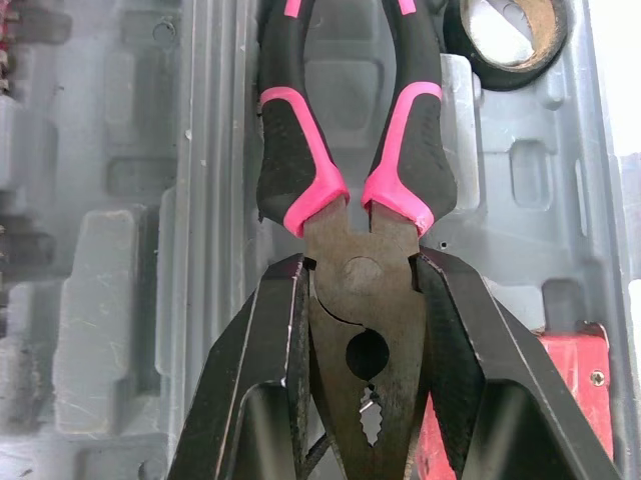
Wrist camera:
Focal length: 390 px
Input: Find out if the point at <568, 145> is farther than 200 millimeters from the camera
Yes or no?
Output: no
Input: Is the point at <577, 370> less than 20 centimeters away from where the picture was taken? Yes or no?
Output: yes
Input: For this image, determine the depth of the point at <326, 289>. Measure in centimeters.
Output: 8.2 centimeters
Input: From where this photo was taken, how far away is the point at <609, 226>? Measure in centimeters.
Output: 11.5 centimeters
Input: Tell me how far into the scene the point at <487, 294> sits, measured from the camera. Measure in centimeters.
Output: 7.0 centimeters
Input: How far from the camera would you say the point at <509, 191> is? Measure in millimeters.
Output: 118 millimeters
